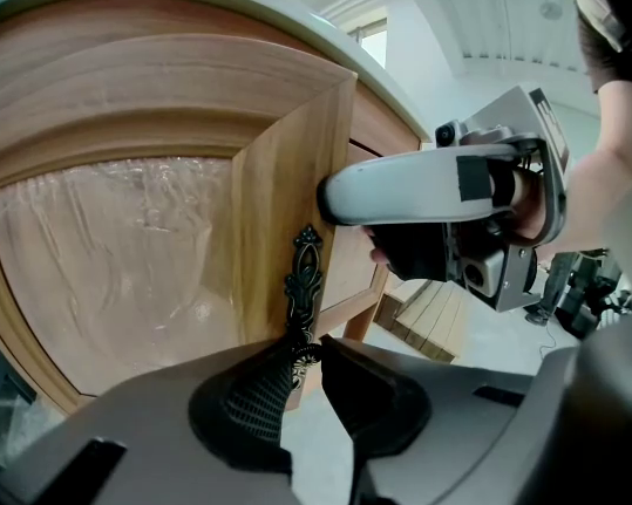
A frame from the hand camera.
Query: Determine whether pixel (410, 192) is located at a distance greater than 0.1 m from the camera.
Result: Nope.
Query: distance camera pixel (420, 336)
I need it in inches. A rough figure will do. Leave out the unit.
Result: 29
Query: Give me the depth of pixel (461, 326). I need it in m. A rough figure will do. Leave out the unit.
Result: 0.80
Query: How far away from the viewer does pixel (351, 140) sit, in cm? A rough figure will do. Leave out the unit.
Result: 18
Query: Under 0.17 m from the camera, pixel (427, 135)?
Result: Nope.
